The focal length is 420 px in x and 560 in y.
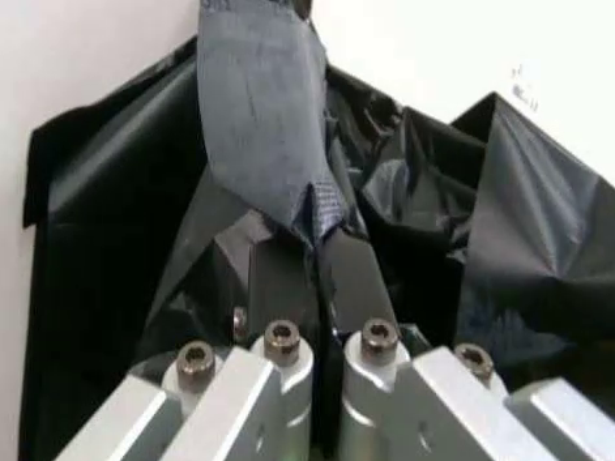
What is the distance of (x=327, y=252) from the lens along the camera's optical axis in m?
0.11

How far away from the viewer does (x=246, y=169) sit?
11.1 cm

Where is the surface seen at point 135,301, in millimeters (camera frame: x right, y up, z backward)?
(-117, -36, -278)

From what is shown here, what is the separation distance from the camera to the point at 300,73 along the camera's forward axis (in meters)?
0.12

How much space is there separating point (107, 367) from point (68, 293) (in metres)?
0.05

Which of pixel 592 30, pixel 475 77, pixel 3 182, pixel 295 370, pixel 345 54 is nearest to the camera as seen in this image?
pixel 295 370

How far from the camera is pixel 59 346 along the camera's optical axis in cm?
25.3

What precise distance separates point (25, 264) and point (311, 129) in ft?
0.75

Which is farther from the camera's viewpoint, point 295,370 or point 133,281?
point 133,281

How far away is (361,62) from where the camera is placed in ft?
1.45

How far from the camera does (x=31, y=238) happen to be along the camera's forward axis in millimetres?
254

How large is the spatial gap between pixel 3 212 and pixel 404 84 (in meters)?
0.41

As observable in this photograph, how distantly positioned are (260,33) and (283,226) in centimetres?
4.7

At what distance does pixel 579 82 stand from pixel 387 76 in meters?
0.62

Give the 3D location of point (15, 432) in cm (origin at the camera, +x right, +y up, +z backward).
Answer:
(-19.6, -10.2, -26.6)

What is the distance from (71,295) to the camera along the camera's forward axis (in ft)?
0.82

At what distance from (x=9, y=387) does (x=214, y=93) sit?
0.24m

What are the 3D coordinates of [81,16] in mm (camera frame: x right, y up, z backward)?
(-141, 101, -252)

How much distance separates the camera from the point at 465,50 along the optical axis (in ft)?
1.91

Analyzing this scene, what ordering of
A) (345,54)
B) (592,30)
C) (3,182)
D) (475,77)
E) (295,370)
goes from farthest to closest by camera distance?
(592,30)
(475,77)
(345,54)
(3,182)
(295,370)

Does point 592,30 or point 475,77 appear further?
point 592,30

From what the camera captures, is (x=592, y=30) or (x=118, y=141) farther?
(x=592, y=30)

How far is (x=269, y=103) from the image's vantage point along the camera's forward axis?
0.382 ft
